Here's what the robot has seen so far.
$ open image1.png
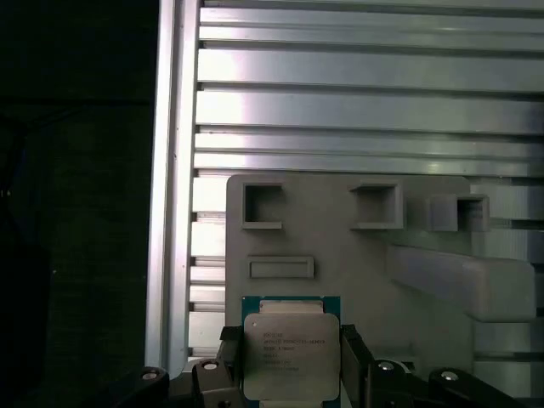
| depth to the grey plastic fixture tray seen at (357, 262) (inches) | 12 |
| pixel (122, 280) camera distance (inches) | 44 |
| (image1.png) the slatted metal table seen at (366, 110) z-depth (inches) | 12 |
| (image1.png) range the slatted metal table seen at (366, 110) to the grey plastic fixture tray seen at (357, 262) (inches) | 5 |
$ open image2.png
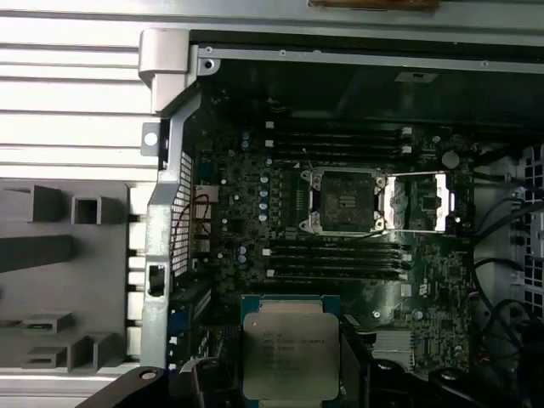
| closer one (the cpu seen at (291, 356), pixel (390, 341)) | cpu seen at (291, 356) |
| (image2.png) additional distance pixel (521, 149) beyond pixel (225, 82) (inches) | 4 |
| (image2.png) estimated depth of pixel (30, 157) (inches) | 15 |
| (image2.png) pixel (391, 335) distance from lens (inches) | 14 |
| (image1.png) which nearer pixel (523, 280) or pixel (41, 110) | pixel (523, 280) |
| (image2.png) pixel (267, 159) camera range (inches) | 14 |
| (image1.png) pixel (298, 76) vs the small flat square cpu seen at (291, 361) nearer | small flat square cpu seen at (291, 361) |
